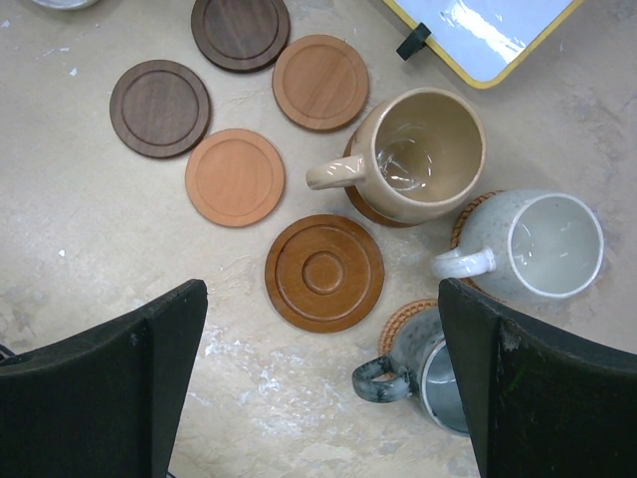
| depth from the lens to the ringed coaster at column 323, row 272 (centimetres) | 36.3 |
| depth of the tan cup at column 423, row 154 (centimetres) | 35.4 |
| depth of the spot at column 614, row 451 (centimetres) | 6.3 |
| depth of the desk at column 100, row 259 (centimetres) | 35.5 |
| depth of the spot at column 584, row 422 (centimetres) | 6.6 |
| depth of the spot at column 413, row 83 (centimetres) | 37.4 |
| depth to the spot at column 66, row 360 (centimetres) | 7.4 |
